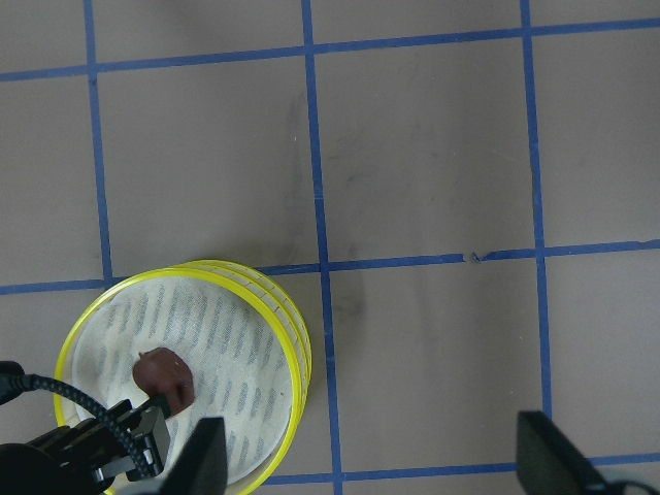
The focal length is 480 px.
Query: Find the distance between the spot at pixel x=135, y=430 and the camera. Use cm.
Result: 32.8
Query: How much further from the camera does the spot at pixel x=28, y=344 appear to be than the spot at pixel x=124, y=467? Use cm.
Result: 23.5
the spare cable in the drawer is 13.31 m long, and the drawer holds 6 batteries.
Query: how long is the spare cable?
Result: 13.31 m
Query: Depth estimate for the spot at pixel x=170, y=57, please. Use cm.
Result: 52.7
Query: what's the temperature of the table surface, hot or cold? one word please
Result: unknown
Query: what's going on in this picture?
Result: a gripper is near a small dark reddish-brown object on a stack of round, yellow-rimmed, whitish pieces, on a grey surface marked with a grid of blue lines.
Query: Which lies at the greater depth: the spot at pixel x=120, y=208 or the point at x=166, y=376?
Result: spot at pixel x=120, y=208
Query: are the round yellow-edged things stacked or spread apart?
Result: stacked, slightly offset
